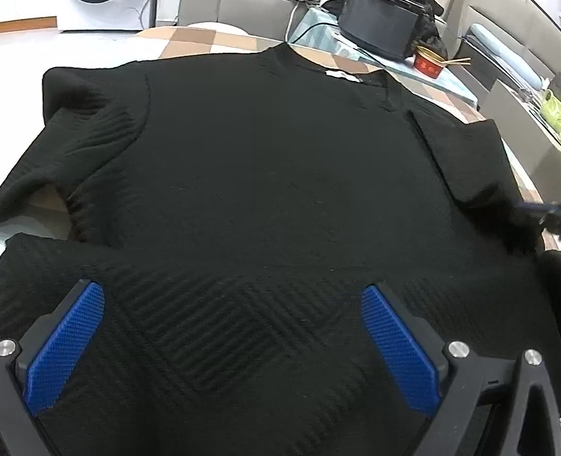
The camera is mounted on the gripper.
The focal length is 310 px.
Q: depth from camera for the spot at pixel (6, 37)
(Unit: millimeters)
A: About 1095 millimeters.
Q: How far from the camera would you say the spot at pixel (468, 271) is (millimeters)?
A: I'd estimate 224 millimeters.
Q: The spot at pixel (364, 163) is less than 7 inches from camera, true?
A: No
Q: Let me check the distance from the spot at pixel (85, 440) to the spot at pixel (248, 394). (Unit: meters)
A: Looks like 0.082 meters.
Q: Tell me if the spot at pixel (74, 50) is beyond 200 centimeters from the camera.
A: No
